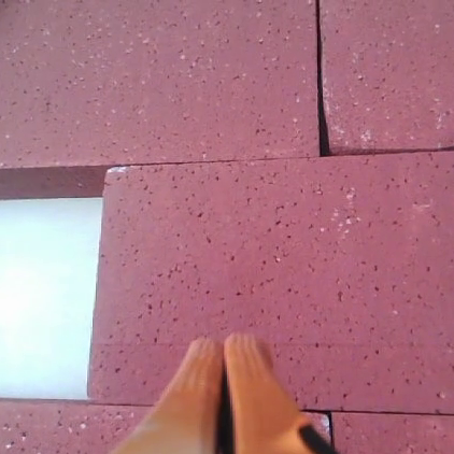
the speckled brick at (406, 280) side relative to gripper (left/right) = right
the speckled brick at (406, 280) approach-axis distance ahead of gripper (cm) = 11.6
